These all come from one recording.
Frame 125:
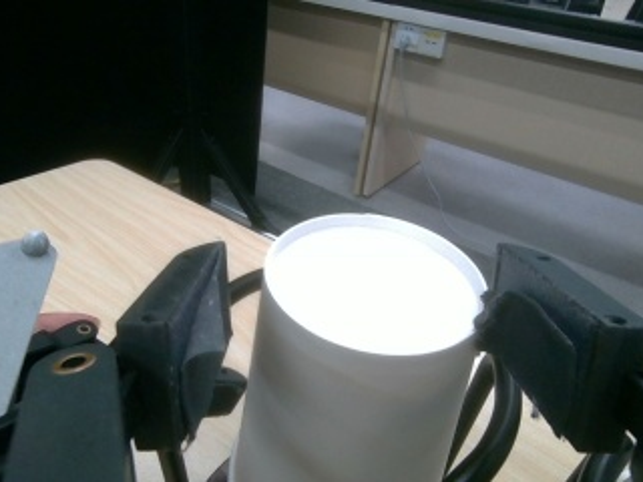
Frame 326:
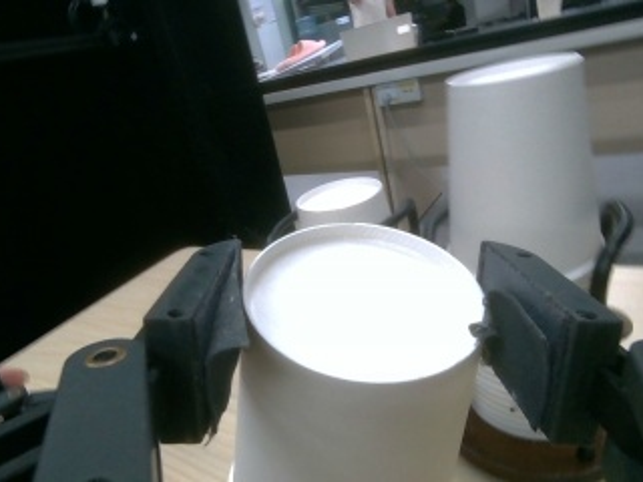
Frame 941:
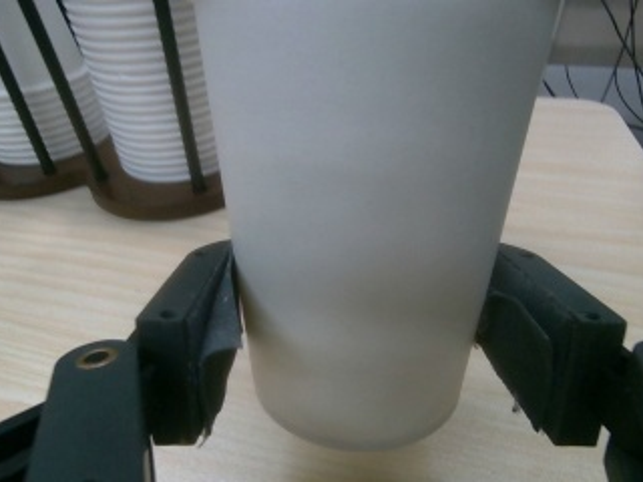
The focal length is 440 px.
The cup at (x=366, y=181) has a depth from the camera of 0.06 m.
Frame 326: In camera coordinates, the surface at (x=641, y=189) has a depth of 1.73 m.
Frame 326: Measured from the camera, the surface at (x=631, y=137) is 1.31 m away.
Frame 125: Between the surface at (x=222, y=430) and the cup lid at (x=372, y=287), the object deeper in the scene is the surface at (x=222, y=430).
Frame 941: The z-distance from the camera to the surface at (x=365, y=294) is 0.07 m.
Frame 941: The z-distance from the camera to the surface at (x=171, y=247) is 0.21 m.
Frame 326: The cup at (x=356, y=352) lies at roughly 0.08 m from the camera.
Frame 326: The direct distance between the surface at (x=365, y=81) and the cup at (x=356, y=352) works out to 1.71 m.
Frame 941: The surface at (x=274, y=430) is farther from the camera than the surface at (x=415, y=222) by 0.07 m.
